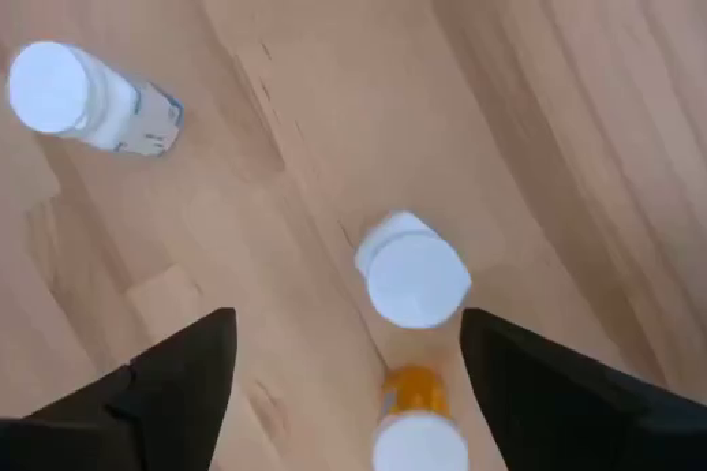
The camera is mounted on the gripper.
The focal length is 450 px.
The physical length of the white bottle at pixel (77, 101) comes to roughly 3 inches.
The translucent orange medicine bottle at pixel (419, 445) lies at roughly 8 inches from the camera.
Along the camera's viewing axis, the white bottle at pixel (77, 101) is 7 inches out.
